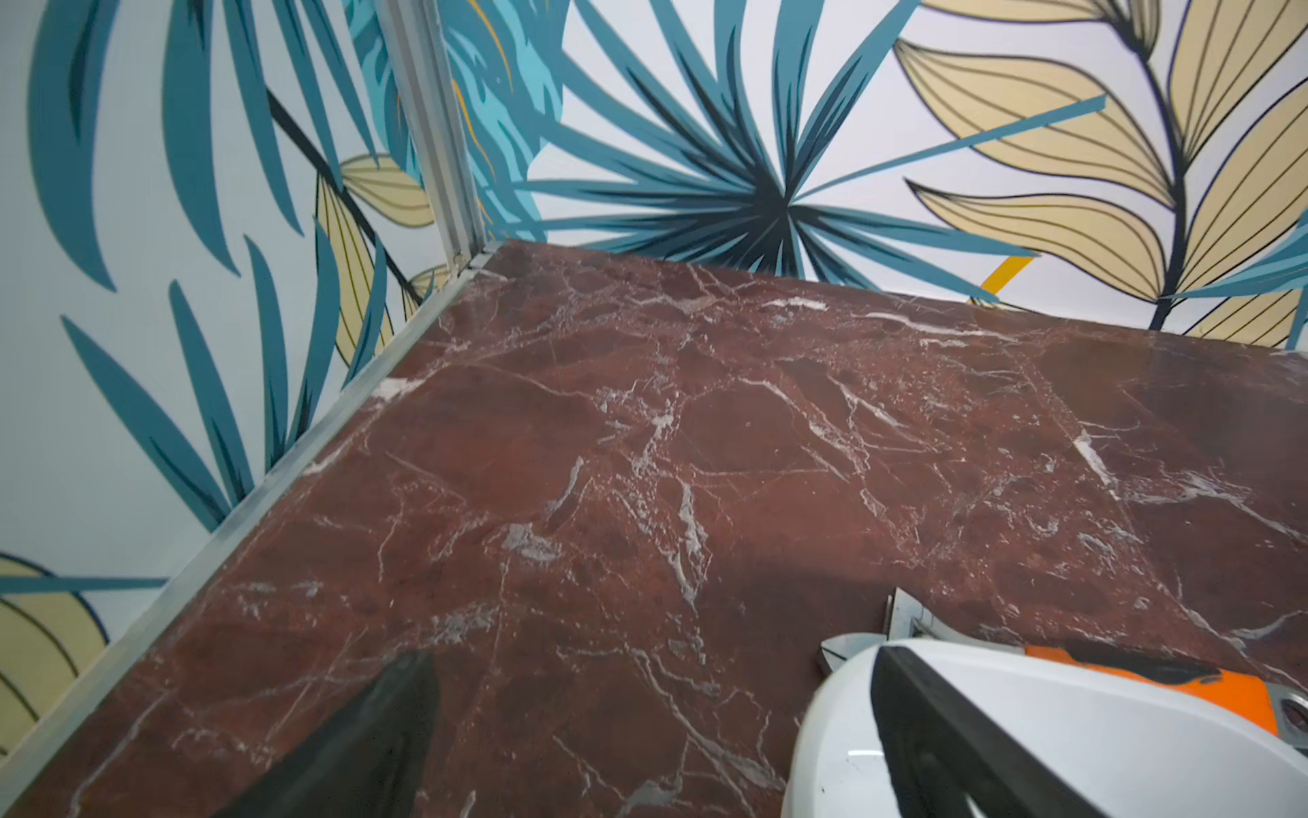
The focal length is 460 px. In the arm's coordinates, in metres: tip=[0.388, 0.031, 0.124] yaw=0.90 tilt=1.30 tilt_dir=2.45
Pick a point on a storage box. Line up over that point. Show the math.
Storage box: pixel (1098, 714)
Where the gripper would land: (630, 787)
Offset right in the picture ≈ 0.140 m
Offset up in the picture ≈ 0.007 m
Picture right, in the arm's axes = (cos(yaw), sin(yaw)) = (cos(0.90), sin(0.90)) = (0.622, 0.783)
Picture up, in the arm's axes = (-sin(yaw), cos(yaw)) = (-0.783, 0.622)
Move = offset right · picture right + offset up · picture up = 0.140 · (0.622, 0.783) + 0.007 · (-0.783, 0.622) = (0.082, 0.114) m
New position = tip + move = (0.388, 0.031) + (0.082, 0.114) = (0.470, 0.145) m
Distance to move = √(0.082² + 0.114²) = 0.140 m
Lined up before moving (within 0.02 m)? 0.140 ≥ 0.02, so no
